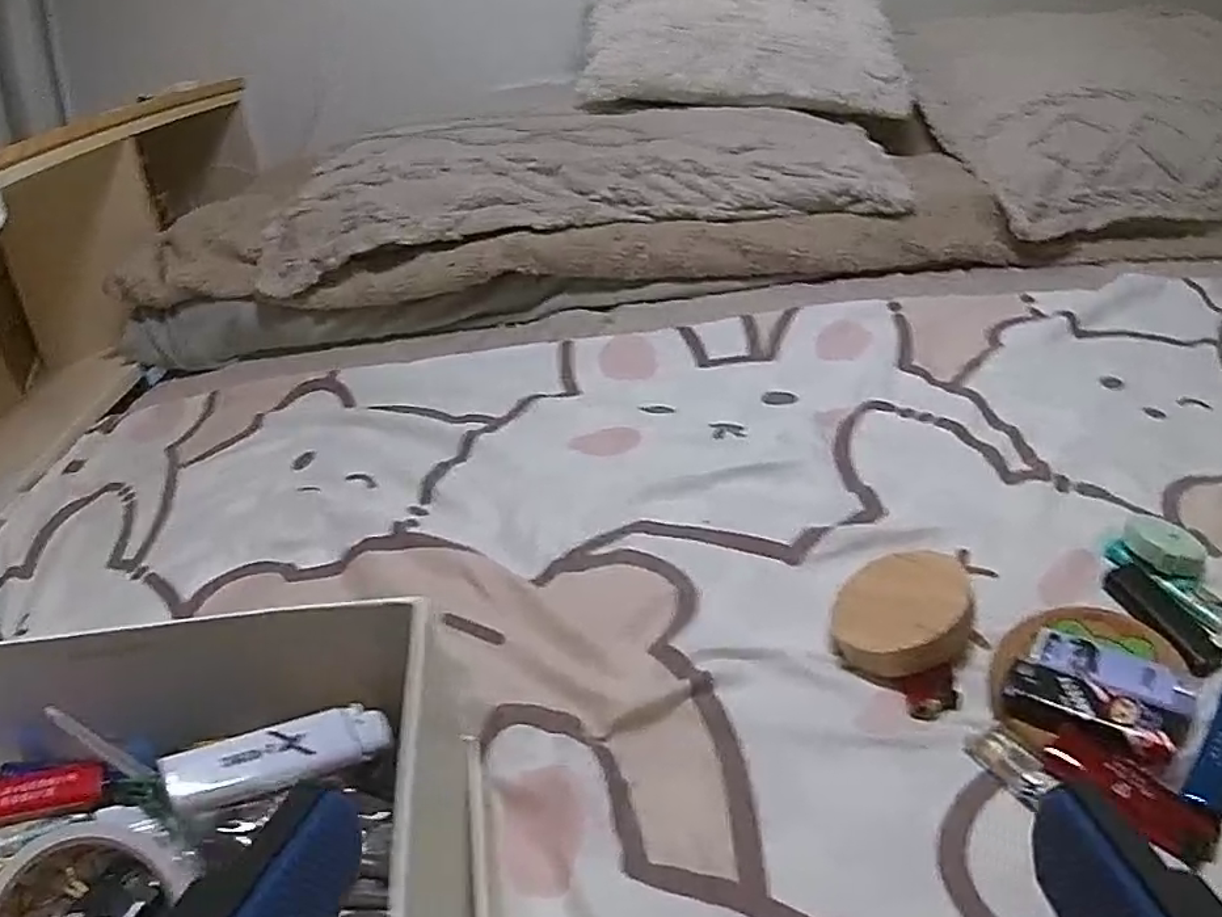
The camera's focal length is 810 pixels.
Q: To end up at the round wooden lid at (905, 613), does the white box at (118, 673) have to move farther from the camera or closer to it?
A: farther
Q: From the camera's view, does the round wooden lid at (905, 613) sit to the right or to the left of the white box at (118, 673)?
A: right
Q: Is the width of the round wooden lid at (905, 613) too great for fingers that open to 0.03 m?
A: yep
